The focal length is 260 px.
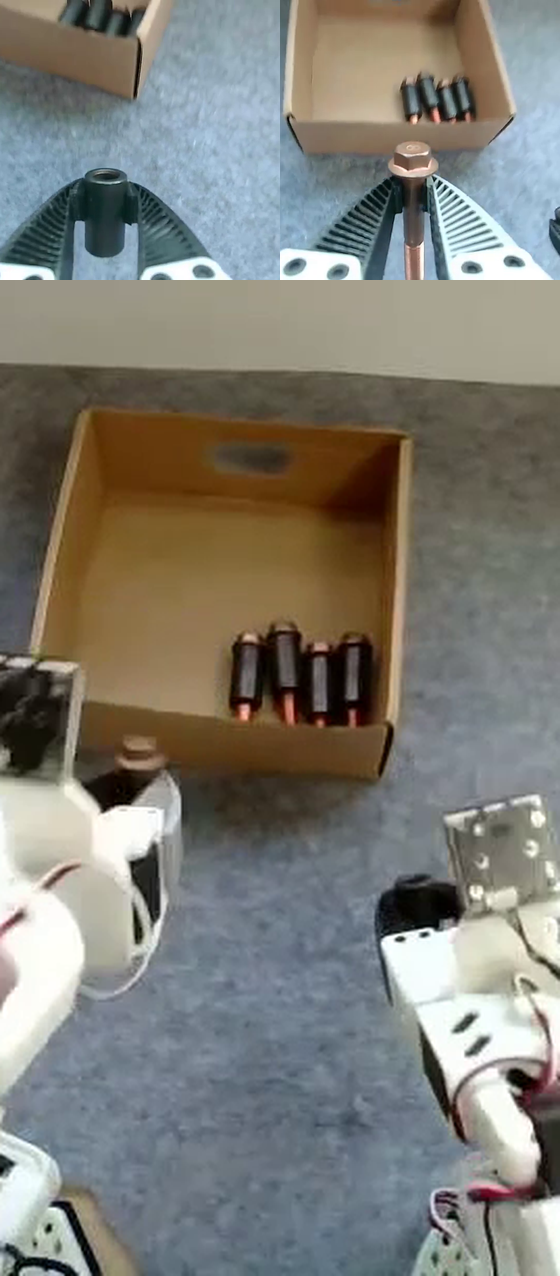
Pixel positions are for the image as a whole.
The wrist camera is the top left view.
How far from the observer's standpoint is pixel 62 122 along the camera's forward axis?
0.204 meters

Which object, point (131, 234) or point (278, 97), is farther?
point (278, 97)

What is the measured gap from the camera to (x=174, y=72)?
0.225 meters

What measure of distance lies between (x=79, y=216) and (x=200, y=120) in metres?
0.131

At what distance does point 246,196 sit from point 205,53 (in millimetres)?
126

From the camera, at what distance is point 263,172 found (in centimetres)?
19.5

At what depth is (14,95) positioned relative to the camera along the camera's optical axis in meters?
0.213

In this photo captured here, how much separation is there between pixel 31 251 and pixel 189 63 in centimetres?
19.5

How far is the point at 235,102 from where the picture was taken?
0.217 metres

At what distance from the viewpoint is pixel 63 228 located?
9.1 centimetres

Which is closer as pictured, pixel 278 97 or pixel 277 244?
pixel 277 244

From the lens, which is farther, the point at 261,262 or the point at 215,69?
the point at 215,69

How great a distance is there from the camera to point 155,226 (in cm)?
9.4

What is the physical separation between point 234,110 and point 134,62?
9.4 centimetres

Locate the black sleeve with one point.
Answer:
(104,224)

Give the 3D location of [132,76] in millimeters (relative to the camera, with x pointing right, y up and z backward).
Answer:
(-5, 45, -187)

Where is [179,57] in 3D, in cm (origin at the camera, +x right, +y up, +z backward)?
(3.4, 7.2, -23.1)

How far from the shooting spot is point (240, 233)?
177 mm
